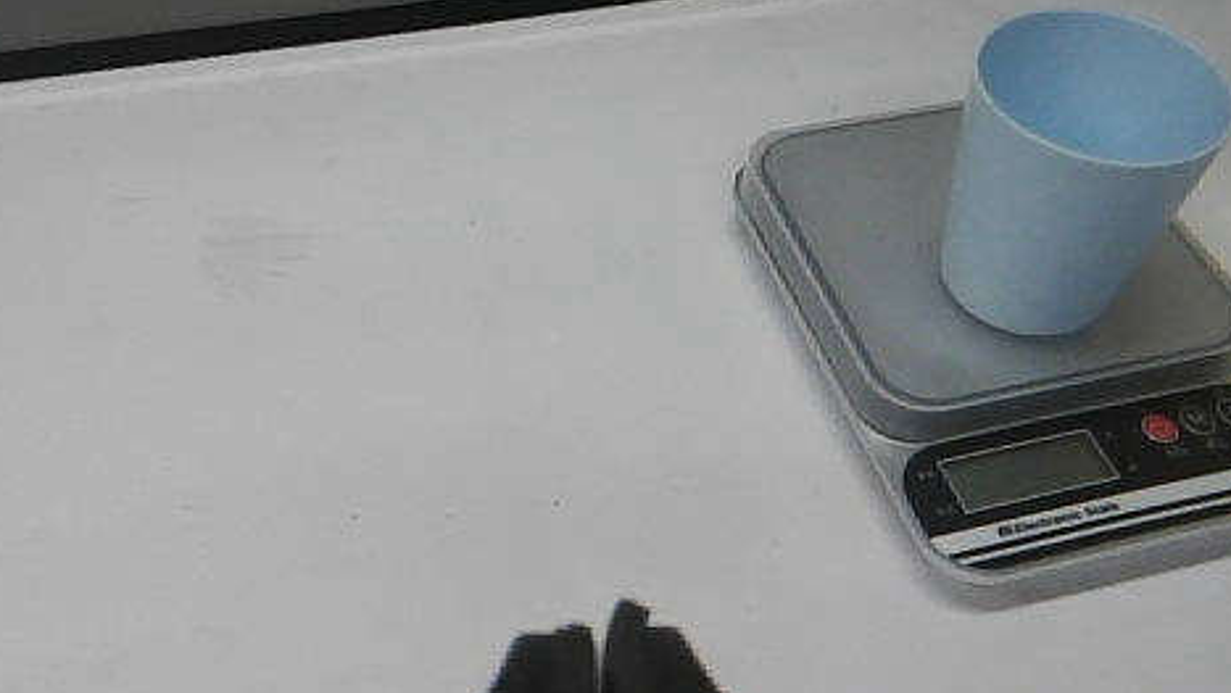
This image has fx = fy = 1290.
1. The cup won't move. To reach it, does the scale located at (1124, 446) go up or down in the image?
Up.
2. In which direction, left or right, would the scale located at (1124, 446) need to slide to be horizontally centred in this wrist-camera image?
Left.
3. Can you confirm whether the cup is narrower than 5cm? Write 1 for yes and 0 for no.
0
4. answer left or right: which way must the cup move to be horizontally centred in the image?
Left.
